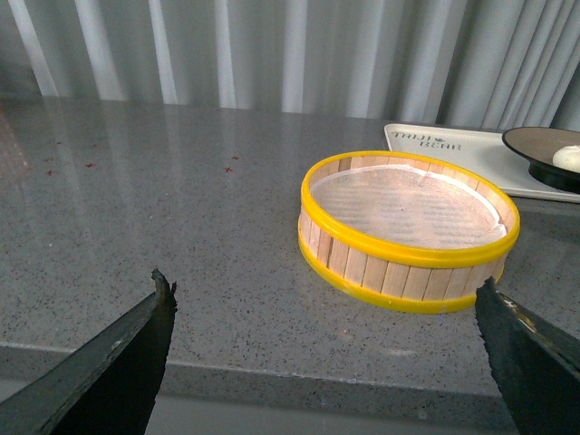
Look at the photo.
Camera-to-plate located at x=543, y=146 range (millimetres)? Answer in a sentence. The range from the camera to the plate located at x=543, y=146 is 618 mm.
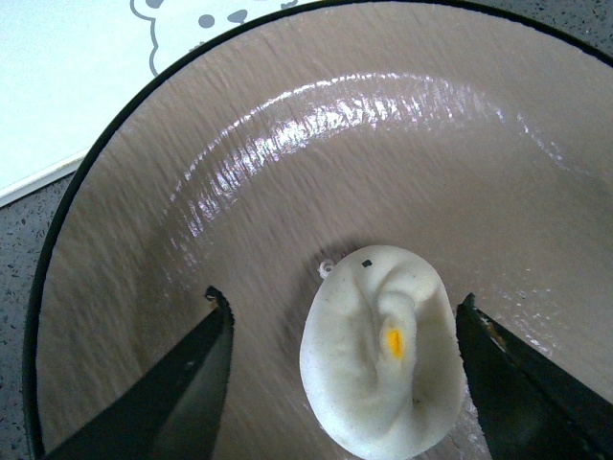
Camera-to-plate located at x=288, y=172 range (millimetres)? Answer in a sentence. The range from the camera to the plate located at x=288, y=172 is 145 mm.
